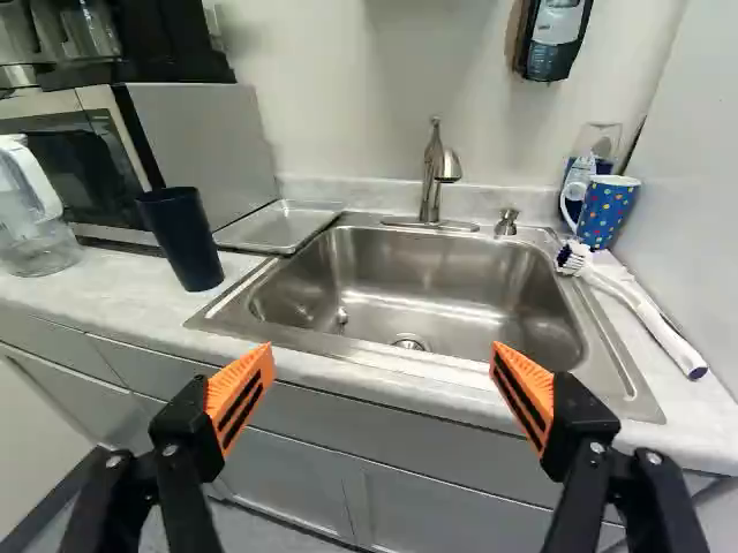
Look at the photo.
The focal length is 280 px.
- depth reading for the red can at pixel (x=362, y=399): Not in the image
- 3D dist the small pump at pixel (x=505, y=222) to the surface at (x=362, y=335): 0.45 metres
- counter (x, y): (x=137, y=295)
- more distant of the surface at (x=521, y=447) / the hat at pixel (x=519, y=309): Not in frame
